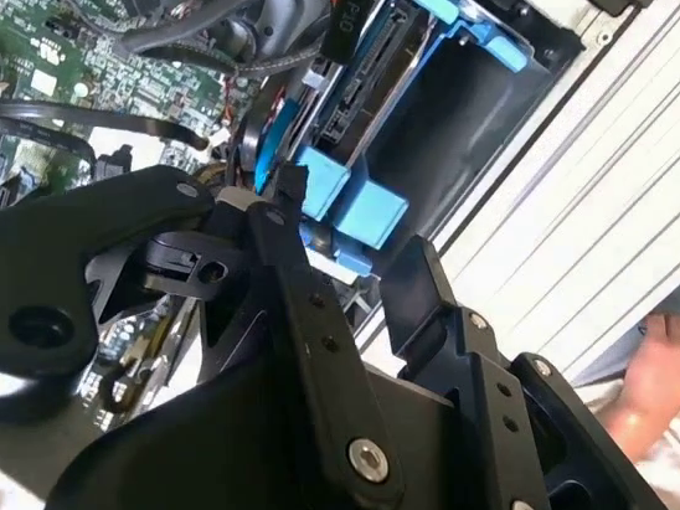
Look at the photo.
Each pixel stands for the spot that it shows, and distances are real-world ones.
Prompt: From point x=302, y=281, how far is point x=482, y=295?
Response: ~355 mm.

Prompt: Report the depth value at point x=534, y=86.
Response: ~194 mm.

Prompt: How far back from the lens is point x=57, y=78?
Response: ~306 mm.

